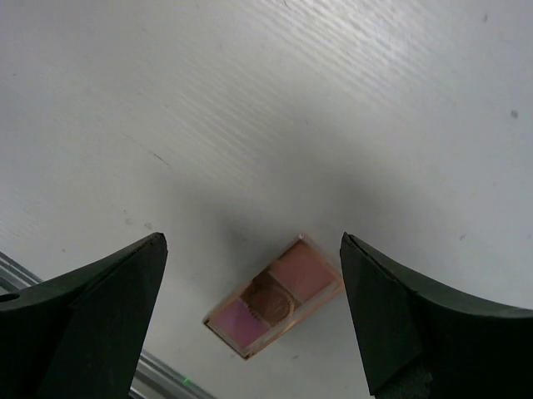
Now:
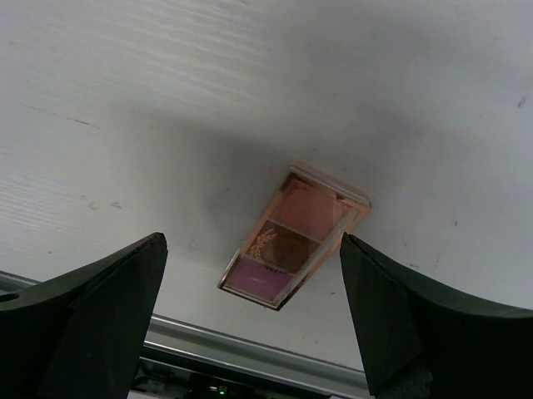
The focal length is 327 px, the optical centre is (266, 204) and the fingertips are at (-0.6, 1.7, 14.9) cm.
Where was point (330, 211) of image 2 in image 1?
[317, 278]
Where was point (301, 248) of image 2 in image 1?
[284, 304]
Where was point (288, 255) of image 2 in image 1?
[272, 308]
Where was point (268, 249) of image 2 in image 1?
[257, 297]
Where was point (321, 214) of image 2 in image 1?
[309, 279]
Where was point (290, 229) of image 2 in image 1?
[282, 284]
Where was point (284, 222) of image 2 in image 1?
[279, 277]
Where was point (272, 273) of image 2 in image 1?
[254, 321]
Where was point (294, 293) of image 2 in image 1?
[265, 345]
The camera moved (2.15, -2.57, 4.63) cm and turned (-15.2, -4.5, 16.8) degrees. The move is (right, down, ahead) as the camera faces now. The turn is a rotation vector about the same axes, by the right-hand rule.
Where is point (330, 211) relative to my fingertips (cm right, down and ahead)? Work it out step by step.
Match in image 1: (317, 278)
Lens distortion: small
Without the rotation = (317, 278) rotated by (15.2, 4.5, -16.8) degrees = (349, 170)
Disparity in y = 170 − 211 = -41 px
Pixels from centre = 170 − 204 = -34 px
Depth = (focal length × move down − pixels from centre × move ahead) ÷ disparity = (327 × (-2.57) − (-34) × 4.63) ÷ (-41) = (-840.39 − (-157.42)) ÷ (-41) = -682.97 ÷ (-41) = 16.7 cm
Right of the camera = (x − centre x) × depth ÷ focal length = (330 − 266) × 16.7 ÷ 327 = 3.3 cm
Down from the camera = (y − centre y) × depth ÷ focal length = (211 − 204) × 16.7 ÷ 327 = 0.4 cm
From the fingertips = (right, down, depth) − fingertips = (3.3, 0.4, 16.7) − (-0.6, 1.7, 14.9) = (3.9, -1.3, 1.8) cm
If I closed now, would that point be between the fingertips? no
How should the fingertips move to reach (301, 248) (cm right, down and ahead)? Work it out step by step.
Match in image 1: (284, 304)
Lens distortion: small
Without the rotation = (284, 304) rotated by (15.2, 4.5, -16.8) degrees = (323, 203)
Disparity in y = 203 − 248 = -45 px
Pixels from centre = 203 − 204 = -1 px
Depth = (focal length × move down − pixels from centre × move ahead) ÷ disparity = (327 × (-2.57) − (-1) × 4.63) ÷ (-45) = (-840.39 − (-4.63)) ÷ (-45) = -835.76 ÷ (-45) = 18.6 cm
Right of the camera = (x − centre x) × depth ÷ focal length = (301 − 266) × 18.6 ÷ 327 = 2.0 cm
Down from the camera = (y − centre y) × depth ÷ focal length = (248 − 204) × 18.6 ÷ 327 = 2.5 cm
From the fingertips = (right, down, depth) − fingertips = (2.0, 2.5, 18.6) − (-0.6, 1.7, 14.9) = (2.6, 0.8, 3.7) cm
If I closed now, would that point be between the fingertips? no
